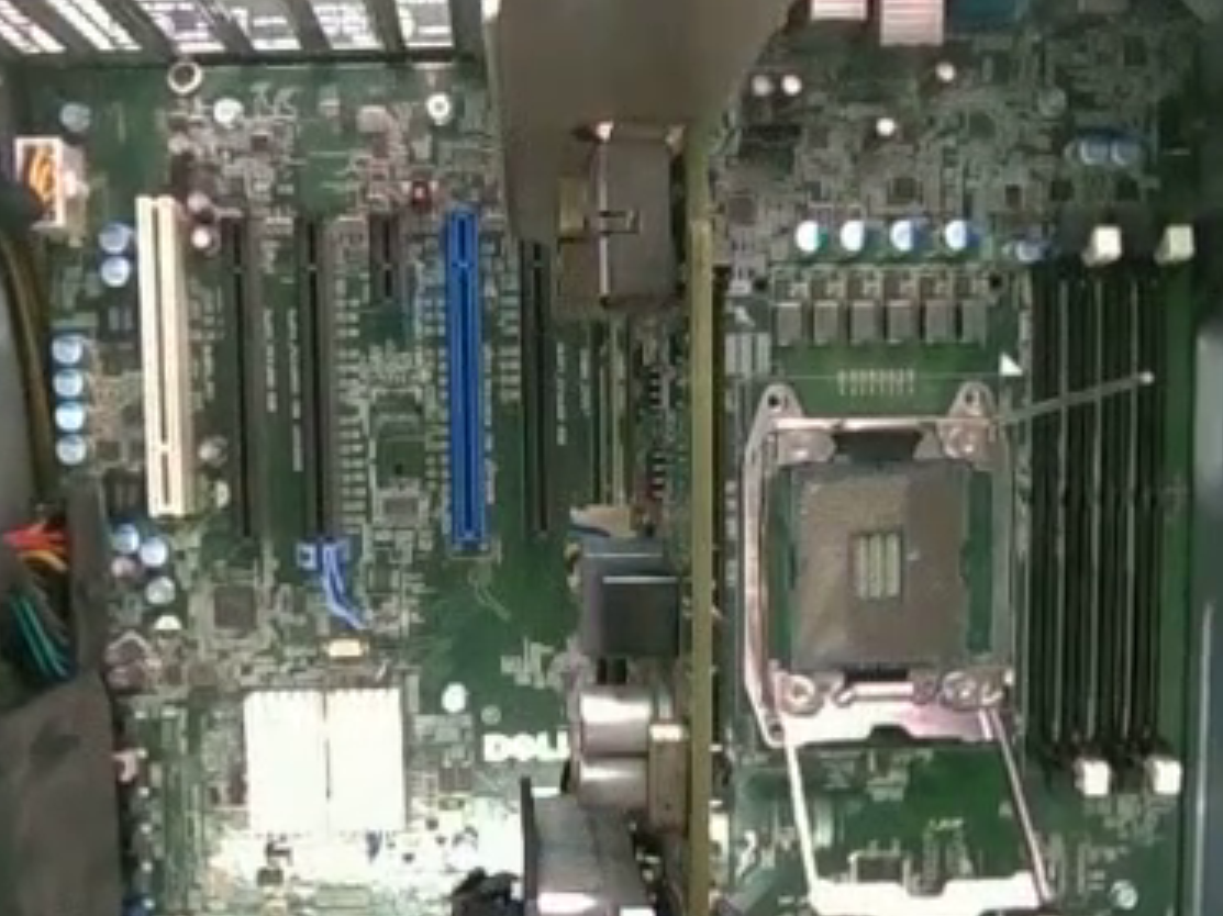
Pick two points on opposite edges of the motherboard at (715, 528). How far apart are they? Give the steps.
Physical size ≈ 30.5 cm
Opposite edges: (112, 584), (1186, 486)
Size in pixels = √((1186 − 112)² + (584 − 486)²) = 1078 px
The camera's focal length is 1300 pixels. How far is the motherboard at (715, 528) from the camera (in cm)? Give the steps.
Distance = focal length × physical size / size in pixels = 1300 × 30.5 / 1078 = 36.8 cm
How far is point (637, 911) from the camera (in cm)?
12.1
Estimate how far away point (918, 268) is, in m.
0.362
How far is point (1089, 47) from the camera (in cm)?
35.8
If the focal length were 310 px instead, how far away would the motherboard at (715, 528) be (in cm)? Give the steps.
Distance = focal length × physical size / size in pixels = 310 × 30.5 / 1078 = 8.8 cm
